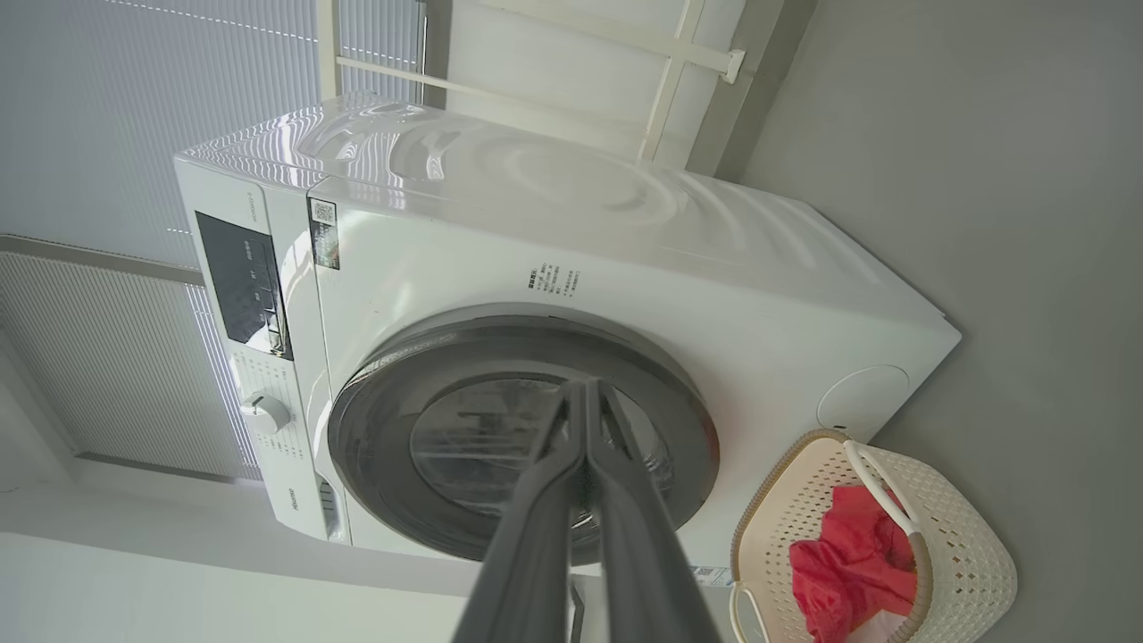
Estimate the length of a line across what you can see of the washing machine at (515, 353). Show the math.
Actual size ≈ 76.5 cm
Endpoints: (208, 287), (875, 432)
Size in the image = √((875 - 208)² + (432 - 287)²) = 683 px
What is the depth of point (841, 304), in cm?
43.6
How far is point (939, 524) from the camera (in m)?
0.353
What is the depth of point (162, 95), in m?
1.103
